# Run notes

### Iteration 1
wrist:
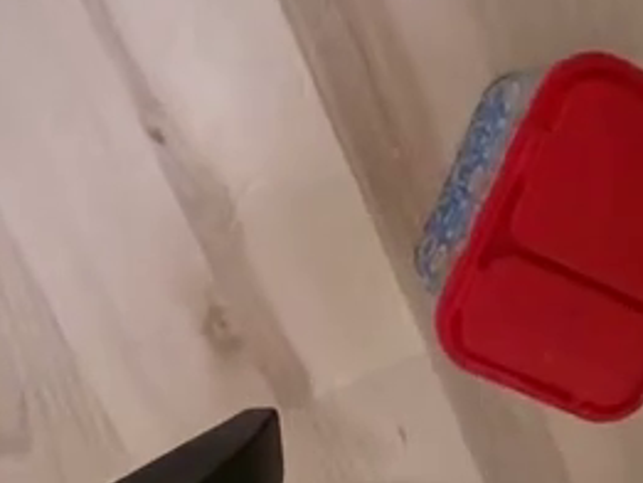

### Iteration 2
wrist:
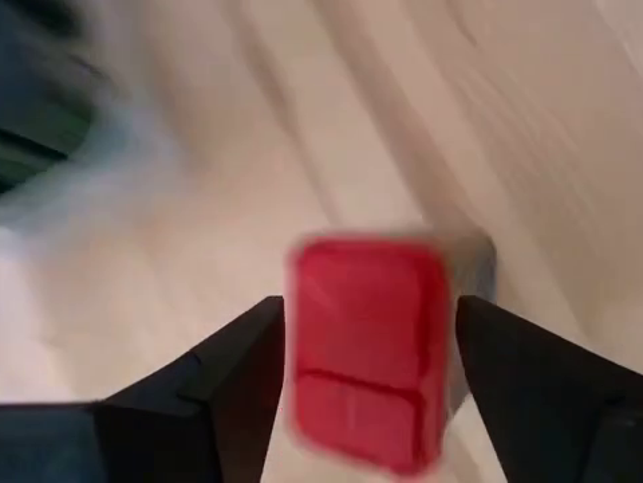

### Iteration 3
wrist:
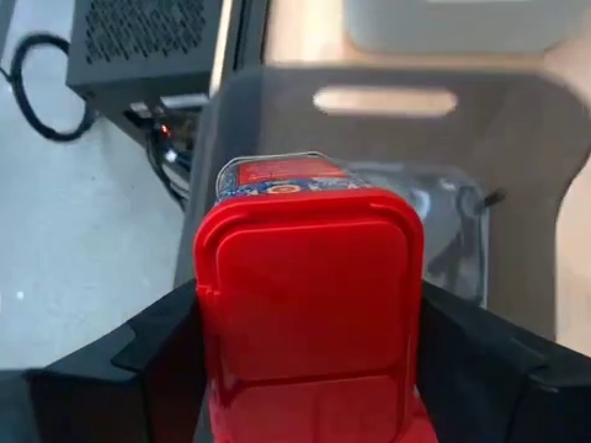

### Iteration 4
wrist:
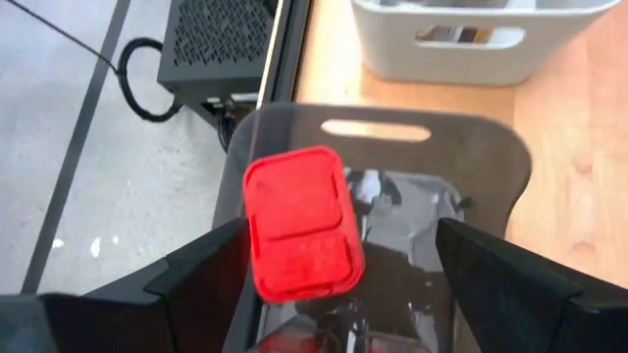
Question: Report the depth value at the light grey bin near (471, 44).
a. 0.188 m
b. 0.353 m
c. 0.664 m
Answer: a

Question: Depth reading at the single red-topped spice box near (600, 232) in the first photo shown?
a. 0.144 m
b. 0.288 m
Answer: a

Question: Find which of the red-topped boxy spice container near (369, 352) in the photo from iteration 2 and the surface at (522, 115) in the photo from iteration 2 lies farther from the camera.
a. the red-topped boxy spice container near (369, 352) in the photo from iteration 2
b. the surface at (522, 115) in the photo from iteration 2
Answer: b

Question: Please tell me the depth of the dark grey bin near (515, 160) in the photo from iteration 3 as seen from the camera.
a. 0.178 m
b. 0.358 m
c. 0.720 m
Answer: a

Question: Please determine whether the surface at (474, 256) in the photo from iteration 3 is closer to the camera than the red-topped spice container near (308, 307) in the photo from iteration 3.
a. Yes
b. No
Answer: b

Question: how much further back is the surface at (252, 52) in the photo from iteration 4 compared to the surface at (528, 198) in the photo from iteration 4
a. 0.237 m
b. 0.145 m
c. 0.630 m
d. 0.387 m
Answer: d

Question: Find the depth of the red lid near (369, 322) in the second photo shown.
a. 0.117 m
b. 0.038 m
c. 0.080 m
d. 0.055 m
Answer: a

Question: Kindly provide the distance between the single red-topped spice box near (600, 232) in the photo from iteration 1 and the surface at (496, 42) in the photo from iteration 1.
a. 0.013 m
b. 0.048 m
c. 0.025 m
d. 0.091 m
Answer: d

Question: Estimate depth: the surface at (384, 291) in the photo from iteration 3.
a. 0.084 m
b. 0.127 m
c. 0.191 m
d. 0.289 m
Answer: a

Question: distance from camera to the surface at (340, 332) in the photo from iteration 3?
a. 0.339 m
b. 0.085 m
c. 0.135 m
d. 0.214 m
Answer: b

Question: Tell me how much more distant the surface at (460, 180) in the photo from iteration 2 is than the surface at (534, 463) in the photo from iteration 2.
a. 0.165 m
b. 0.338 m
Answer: a

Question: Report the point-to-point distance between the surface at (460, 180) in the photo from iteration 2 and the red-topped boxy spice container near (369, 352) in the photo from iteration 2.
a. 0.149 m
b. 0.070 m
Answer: a

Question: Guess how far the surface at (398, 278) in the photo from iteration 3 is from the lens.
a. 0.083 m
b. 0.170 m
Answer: a

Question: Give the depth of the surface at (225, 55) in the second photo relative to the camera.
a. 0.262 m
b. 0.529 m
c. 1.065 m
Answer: a

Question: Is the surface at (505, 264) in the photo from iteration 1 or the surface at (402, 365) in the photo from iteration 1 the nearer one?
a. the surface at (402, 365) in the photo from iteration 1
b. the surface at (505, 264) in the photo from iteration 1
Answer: b

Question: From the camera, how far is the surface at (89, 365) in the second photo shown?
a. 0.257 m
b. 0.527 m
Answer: a

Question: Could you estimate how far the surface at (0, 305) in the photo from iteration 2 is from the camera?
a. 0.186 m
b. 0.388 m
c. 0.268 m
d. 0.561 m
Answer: c

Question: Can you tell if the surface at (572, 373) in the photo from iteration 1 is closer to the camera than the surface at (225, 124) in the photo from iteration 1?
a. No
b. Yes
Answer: b

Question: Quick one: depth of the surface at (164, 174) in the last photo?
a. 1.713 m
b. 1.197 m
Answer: b

